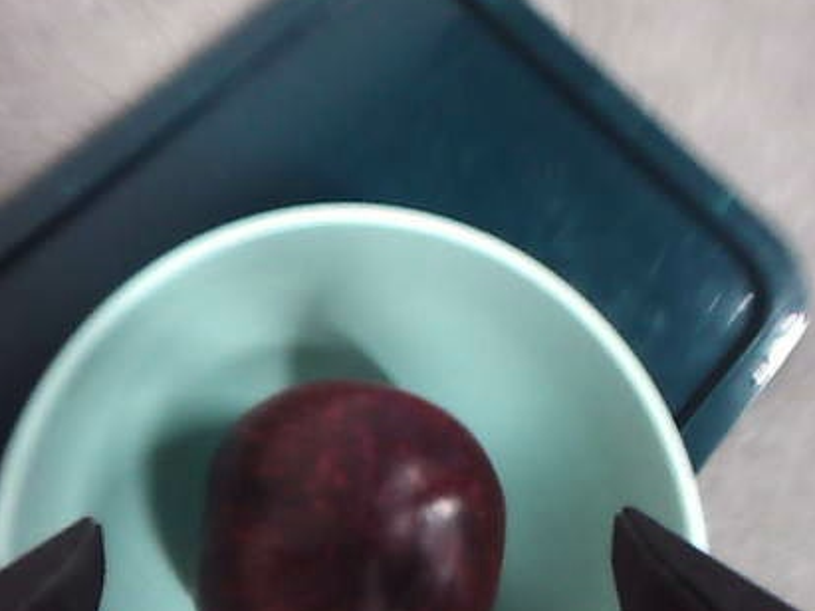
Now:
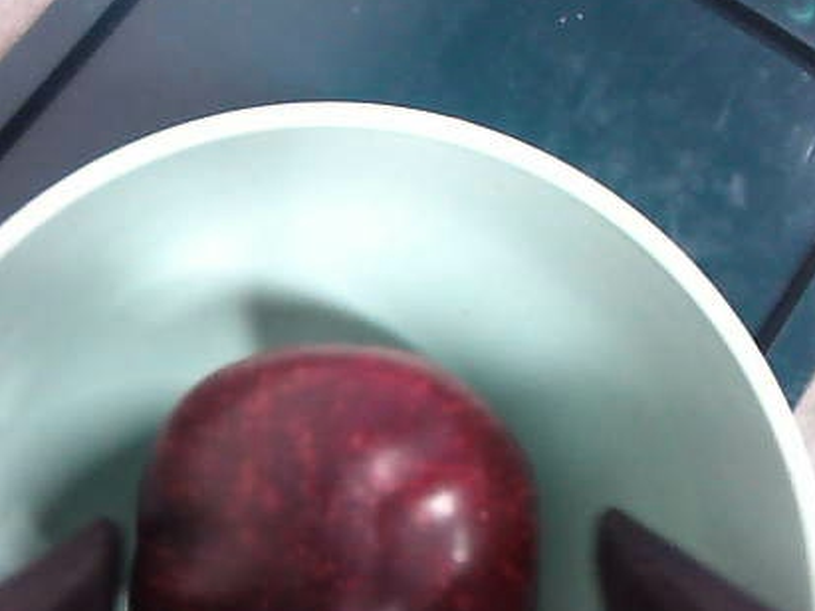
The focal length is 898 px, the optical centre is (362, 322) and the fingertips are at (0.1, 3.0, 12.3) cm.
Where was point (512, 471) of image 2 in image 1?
[497, 490]
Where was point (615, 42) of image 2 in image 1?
[585, 197]
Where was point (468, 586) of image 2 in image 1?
[466, 565]
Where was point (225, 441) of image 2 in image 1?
[305, 437]
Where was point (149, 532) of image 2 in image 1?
[234, 502]
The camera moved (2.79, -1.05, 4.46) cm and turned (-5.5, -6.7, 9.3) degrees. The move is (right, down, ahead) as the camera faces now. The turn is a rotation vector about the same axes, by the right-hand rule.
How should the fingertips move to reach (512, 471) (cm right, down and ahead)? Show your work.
In image 1: (497, 490)
Lens distortion: small
Without the rotation = (497, 490) rotated by (5.5, 6.7, -9.3) degrees = (623, 373)
Disparity in x = 623 - 512 = 111 px
Pixels from centre = 623 - 362 = 261 px
Depth = (focal length * move right - pixels from centre * move ahead) / disparity = (898 * 2.79 - 261 * 4.46) / 111 = (2505.42 - 1164.06) / 111 = 1341.36 / 111 = 12.1 cm
Right of the camera = (x - centre x) * depth / focal length = (512 - 362) * 12.1 / 898 = 2.0 cm
Down from the camera = (y - centre y) * depth / focal length = (471 - 322) * 12.1 / 898 = 2.0 cm
From the fingertips = (right, down, depth) - fingertips = (2.0, 2.0, 12.1) - (0.1, 3.0, 12.3) = (1.9, -1.0, -0.2) cm
Would the fingertips close on that exact spot? yes
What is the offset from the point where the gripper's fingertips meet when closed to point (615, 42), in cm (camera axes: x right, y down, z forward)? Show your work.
In image 1: (585, 197)
Lens distortion: small
Without the rotation = (585, 197) rotated by (5.5, 6.7, -9.3) degrees = (674, 56)
Disparity in x = 674 - 615 = 59 px
Pixels from centre = 674 - 362 = 312 px
Depth = (focal length * move right - pixels from centre * move ahead) / disparity = (898 * 2.79 - 312 * 4.46) / 59 = (2505.42 - 1391.52) / 59 = 1113.9 / 59 = 18.9 cm
Right of the camera = (x - centre x) * depth / focal length = (615 - 362) * 18.9 / 898 = 5.3 cm
Down from the camera = (y - centre y) * depth / focal length = (42 - 322) * 18.9 / 898 = -5.9 cm
From the fingertips = (right, down, depth) - fingertips = (5.3, -5.9, 18.9) - (0.1, 3.0, 12.3) = (5.2, -8.9, 6.6) cm
Would the fingertips close on that exact spot? no
